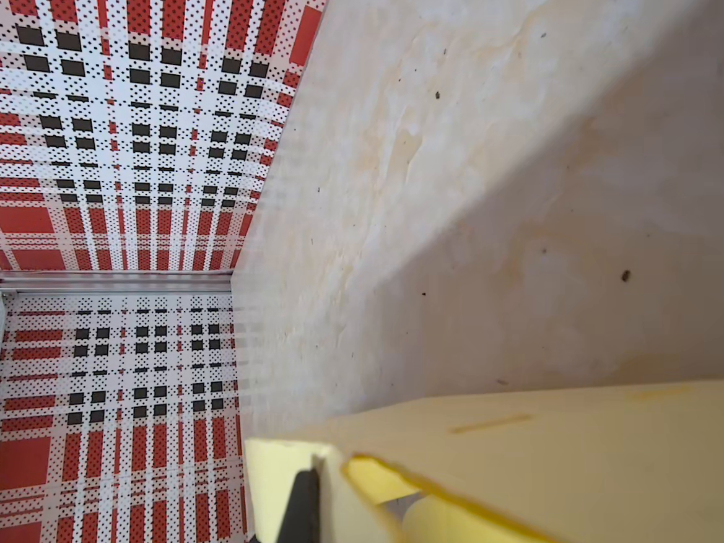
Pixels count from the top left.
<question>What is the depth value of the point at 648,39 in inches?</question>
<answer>5.6</answer>
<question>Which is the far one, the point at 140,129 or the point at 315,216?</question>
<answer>point at 140,129</answer>
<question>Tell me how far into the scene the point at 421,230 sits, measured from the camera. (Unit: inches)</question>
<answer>9.8</answer>
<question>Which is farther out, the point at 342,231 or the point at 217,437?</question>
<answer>point at 217,437</answer>
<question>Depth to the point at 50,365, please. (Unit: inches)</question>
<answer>26.4</answer>
